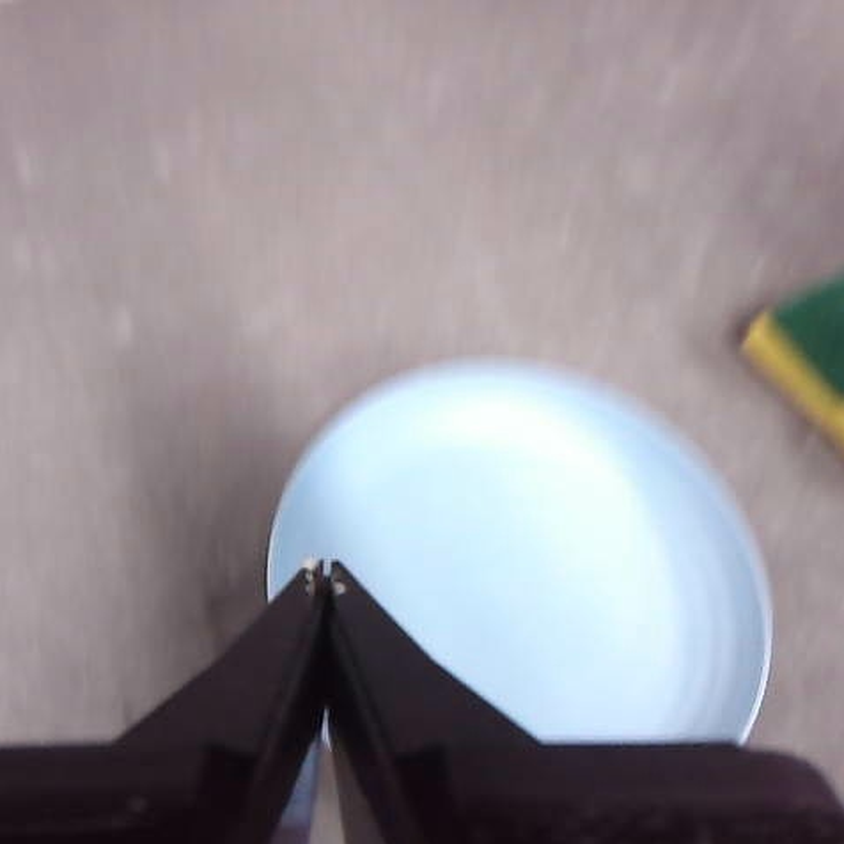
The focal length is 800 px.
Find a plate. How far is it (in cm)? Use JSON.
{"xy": [552, 541], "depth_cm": 36.1}
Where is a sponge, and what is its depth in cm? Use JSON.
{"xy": [812, 344], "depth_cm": 40.5}
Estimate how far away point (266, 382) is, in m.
0.415
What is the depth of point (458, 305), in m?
0.443
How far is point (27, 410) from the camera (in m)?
0.404
